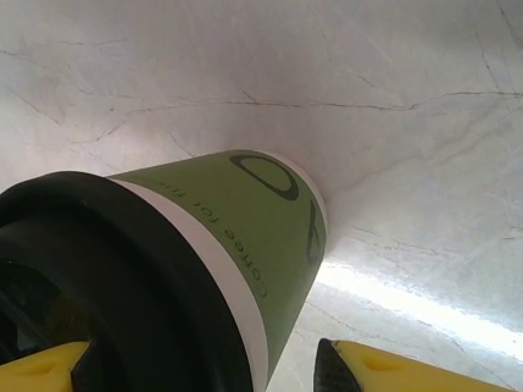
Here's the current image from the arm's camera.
Query: Let me know the depth of the cup @ (243, 220). No need to be exact.
Result: Approximately 5 inches.
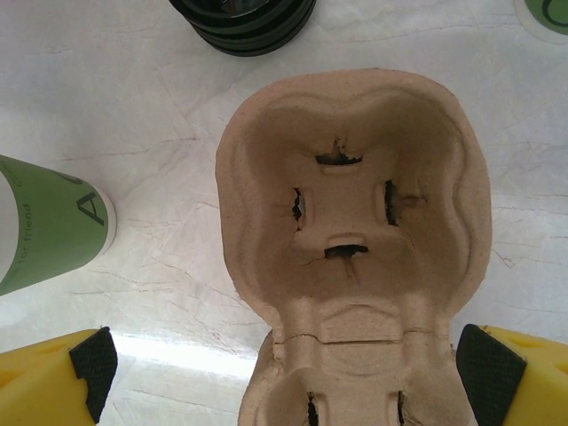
Query: Let me know the depth of the brown pulp cup carrier. No need to be exact.
Result: Approximately 7 inches.
